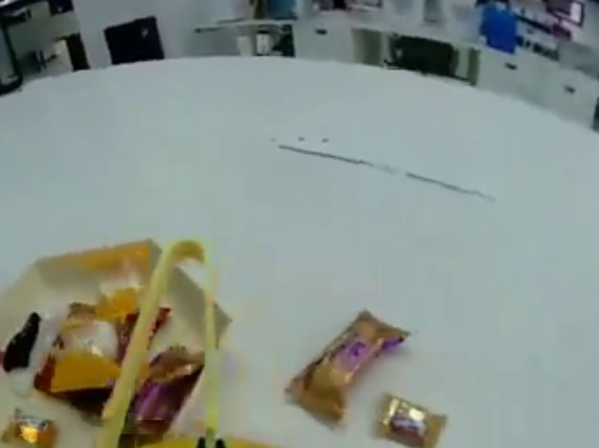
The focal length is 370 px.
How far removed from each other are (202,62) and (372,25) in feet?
4.78

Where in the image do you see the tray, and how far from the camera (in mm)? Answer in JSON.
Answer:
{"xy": [30, 305], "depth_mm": 242}

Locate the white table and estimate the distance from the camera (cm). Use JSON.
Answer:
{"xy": [500, 301], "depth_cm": 27.6}

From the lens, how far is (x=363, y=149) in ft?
1.59

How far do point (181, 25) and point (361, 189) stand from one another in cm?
285.1

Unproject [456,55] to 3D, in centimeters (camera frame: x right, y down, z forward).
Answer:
(136.8, -141.4, 265.3)

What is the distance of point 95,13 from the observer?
248.7 cm

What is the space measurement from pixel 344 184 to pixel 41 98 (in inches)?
44.26

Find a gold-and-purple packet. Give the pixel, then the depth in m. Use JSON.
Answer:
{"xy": [347, 364], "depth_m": 0.213}

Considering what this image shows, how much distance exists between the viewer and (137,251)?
26.9 centimetres

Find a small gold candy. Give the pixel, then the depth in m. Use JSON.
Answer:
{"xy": [410, 420], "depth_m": 0.195}

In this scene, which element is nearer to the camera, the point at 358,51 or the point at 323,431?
the point at 323,431

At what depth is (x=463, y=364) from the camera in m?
0.23

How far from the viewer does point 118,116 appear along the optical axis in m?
0.66

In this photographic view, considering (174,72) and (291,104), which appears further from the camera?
(174,72)

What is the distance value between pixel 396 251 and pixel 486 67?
2.06 meters

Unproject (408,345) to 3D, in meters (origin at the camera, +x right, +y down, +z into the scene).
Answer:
(0.080, 0.081, 0.243)

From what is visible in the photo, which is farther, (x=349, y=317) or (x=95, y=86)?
(x=95, y=86)

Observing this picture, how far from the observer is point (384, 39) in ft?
9.12

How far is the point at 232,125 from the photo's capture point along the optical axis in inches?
22.30

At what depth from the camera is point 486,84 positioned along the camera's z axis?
1879 mm
